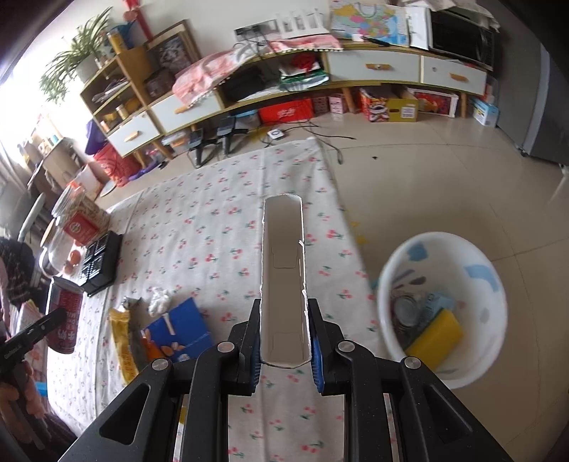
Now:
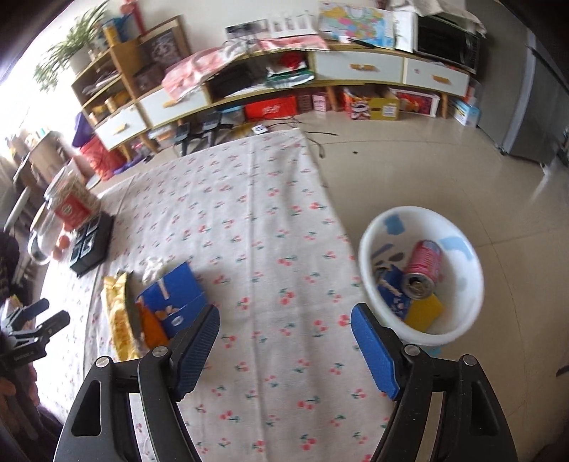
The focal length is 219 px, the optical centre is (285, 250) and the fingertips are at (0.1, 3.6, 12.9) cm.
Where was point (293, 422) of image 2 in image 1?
out of view
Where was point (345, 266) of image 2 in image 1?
[362, 307]
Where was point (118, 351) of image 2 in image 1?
[127, 381]
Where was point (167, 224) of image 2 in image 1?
[174, 249]
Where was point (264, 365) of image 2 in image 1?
[270, 409]
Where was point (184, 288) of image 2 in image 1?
[190, 326]
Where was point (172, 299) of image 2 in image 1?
[178, 336]
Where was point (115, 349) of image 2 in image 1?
[124, 379]
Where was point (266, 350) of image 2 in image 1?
[272, 395]
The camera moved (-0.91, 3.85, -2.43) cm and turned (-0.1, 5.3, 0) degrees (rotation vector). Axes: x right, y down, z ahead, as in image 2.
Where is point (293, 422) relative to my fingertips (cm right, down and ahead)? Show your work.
Same point in image 1: out of view, so can't triangulate
Estimated depth ~ 15.4 cm
Right of the camera ~ 0.7 cm
Down from the camera ~ 15.7 cm
Offset = (right, down, depth) - fingertips = (0.7, 15.7, 15.4) - (0.1, 3.6, 12.9) = (0.6, 12.1, 2.5) cm
If I closed now, would that point be between the fingertips? no
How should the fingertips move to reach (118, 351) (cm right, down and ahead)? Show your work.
Same point in image 1: (127, 381)
Lens distortion: too large to triangulate
Estimated depth ~ 17.8 cm
Right of the camera ~ -19.4 cm
Down from the camera ~ 11.8 cm
Offset = (right, down, depth) - fingertips = (-19.4, 11.8, 17.8) - (0.1, 3.6, 12.9) = (-19.5, 8.2, 4.9) cm
If I closed now, would that point be between the fingertips? no
